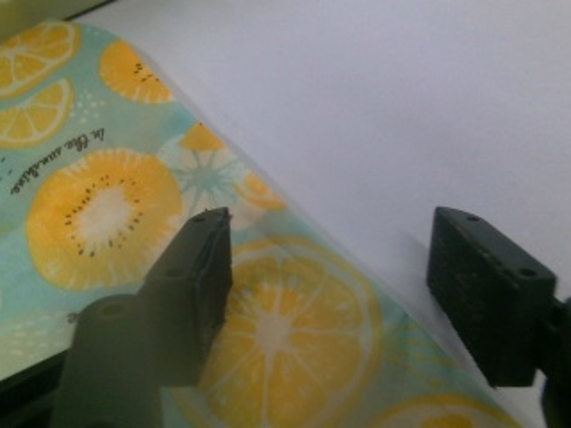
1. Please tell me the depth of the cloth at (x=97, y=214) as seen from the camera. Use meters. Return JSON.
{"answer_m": 0.116}
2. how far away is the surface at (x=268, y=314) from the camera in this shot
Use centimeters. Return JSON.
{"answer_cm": 9.7}
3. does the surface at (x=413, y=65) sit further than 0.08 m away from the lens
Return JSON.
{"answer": true}
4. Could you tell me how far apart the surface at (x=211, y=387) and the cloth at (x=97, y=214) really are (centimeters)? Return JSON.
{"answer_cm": 6.1}
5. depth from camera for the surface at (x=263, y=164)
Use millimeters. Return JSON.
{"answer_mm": 126}
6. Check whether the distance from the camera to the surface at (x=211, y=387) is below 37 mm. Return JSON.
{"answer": false}
